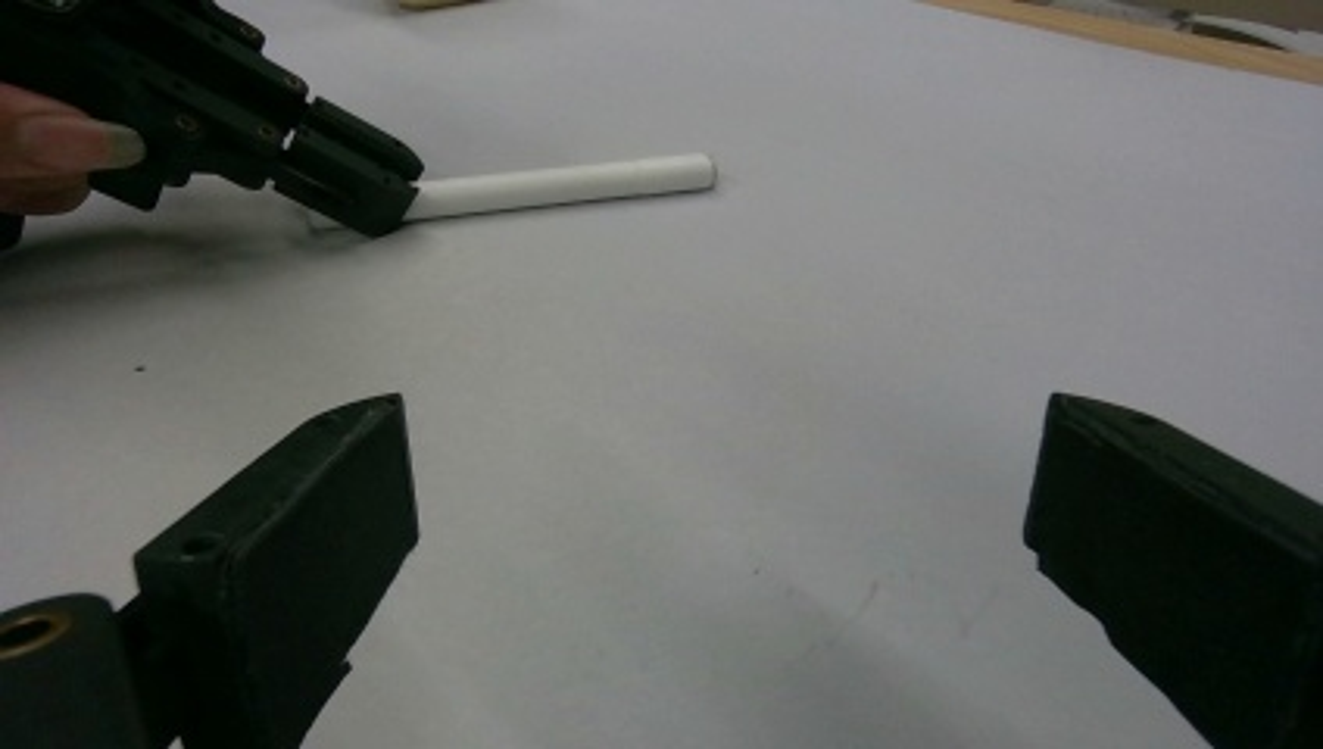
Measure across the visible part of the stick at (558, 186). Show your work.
Actual size ≈ 10.7 cm
Edge pixels: (414, 201), (715, 170)
Size in the image = √((715 − 414)² + (201 − 170)²) = 303 px
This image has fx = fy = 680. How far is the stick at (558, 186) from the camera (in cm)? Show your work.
Depth = focal length × actual size ÷ size in the image = 680 × 10.7 ÷ 303 = 24.0 cm
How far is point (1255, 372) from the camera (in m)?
0.174
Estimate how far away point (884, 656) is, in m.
0.130
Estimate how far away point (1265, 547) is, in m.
0.062
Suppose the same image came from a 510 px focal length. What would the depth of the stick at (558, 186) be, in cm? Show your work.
Depth = focal length × actual size ÷ size in the image = 510 × 10.7 ÷ 303 = 18.0 cm
